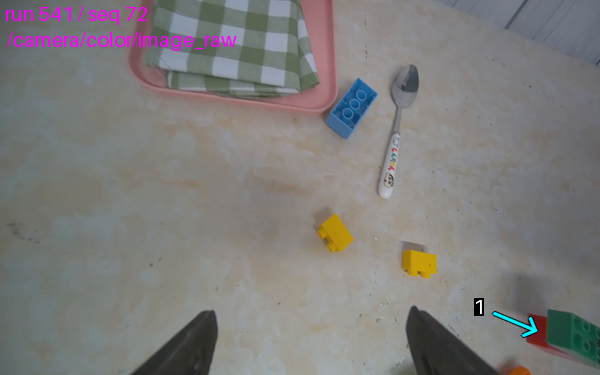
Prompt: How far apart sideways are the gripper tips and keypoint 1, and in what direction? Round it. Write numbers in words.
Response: Thirty-three centimetres to the right.

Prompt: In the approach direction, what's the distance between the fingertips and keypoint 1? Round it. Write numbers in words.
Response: Twelve centimetres.

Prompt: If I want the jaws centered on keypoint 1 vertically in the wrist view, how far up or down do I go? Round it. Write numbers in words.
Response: Twenty centimetres down.

